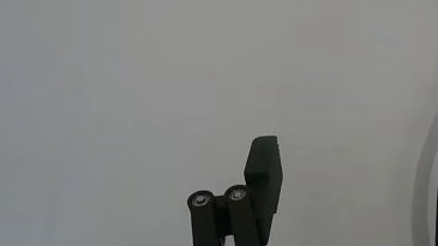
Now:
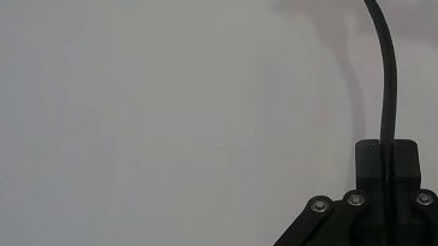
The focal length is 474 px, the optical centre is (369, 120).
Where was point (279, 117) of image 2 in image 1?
[282, 57]
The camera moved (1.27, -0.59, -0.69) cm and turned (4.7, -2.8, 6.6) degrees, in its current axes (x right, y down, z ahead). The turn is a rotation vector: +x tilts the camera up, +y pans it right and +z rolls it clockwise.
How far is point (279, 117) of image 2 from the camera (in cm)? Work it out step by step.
In image 1: (282, 57)
Lens distortion: small
Corrected for the turn = (282, 57) rotated by (-4.7, 2.8, -6.6) degrees = (302, 105)
Disparity in x = 302 - 279 = 23 px
Pixels from centre = 302 - 369 = -67 px
Depth = (focal length * move right - pixels from centre * move ahead) / disparity = (474 * 1.27 - (-67) * (-0.69)) / 23 = (601.98 - 46.23) / 23 = 555.75 / 23 = 24.2 cm
